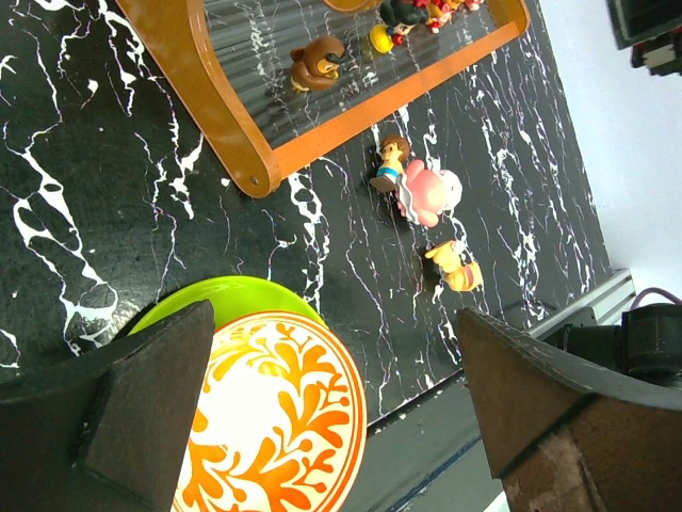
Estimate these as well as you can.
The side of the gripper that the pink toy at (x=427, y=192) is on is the right.
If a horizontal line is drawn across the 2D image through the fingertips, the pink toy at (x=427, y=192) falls above it.
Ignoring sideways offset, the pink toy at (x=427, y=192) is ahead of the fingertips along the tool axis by 194 mm.
